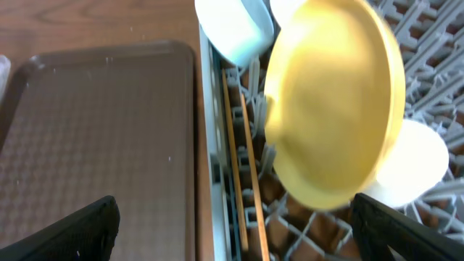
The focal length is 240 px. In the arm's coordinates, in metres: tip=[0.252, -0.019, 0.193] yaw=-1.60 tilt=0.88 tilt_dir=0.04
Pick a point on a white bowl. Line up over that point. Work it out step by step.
White bowl: pixel (416, 163)
Where the gripper would land: (242, 232)
Gap right in the picture ≈ 0.136 m
Gap up in the picture ≈ 0.046 m
Picture right, in the arm's axes = (cos(yaw), sin(yaw)) = (cos(-1.60), sin(-1.60)) = (-0.029, -1.000)
Picture up, in the arm's axes = (-sin(yaw), cos(yaw)) = (1.000, -0.029)
Move = gap right × picture right + gap up × picture up = 0.136 × (-0.029, -1.000) + 0.046 × (1.000, -0.029) = (0.042, -0.137) m
Target = tip + move = (0.252, -0.019) + (0.042, -0.137) = (0.294, -0.156) m
Length of the move = √(0.042² + (-0.137)²) = 0.143 m
Lined up to begin with (within 0.02 m)? 0.143 ≥ 0.02, so no
